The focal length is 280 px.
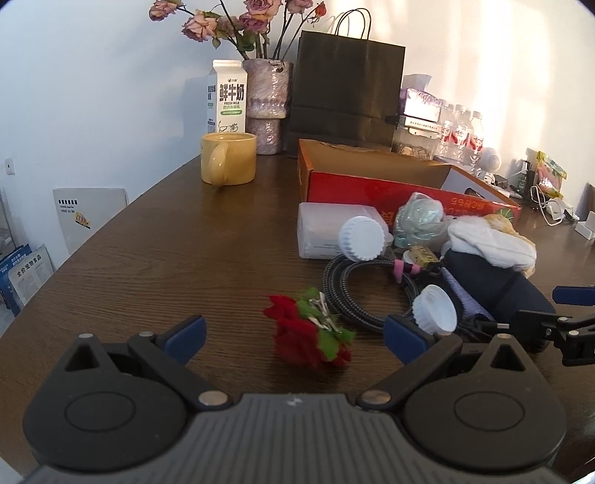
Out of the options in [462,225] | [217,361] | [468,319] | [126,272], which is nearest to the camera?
[217,361]

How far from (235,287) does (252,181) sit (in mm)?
280

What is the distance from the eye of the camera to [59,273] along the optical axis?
20.6cm

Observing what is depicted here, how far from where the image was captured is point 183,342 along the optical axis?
0.10 meters

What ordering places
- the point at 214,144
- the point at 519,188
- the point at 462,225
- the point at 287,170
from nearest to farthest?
the point at 462,225
the point at 214,144
the point at 287,170
the point at 519,188

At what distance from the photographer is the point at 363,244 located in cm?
23.4

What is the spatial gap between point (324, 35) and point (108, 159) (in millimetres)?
779

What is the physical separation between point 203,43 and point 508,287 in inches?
33.66

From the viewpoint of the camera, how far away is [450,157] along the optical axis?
69.5 centimetres

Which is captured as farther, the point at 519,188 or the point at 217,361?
the point at 519,188

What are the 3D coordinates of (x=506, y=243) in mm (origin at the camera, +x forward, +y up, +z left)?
(229, 0, -217)

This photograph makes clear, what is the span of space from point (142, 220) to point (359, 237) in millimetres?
264

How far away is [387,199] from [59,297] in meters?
0.36

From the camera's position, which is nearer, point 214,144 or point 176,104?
point 214,144

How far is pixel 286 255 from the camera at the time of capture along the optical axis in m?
0.28

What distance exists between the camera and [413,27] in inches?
21.99

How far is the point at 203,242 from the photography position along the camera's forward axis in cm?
28.5

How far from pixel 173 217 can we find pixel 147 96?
61.5cm

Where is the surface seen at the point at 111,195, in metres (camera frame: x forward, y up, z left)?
(0.825, 0.170, 0.662)

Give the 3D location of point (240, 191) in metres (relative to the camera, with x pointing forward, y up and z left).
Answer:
(0.425, 0.080, 0.088)

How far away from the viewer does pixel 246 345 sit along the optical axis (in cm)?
17.6

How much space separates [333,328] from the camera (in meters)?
0.15

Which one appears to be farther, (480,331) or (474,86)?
(474,86)
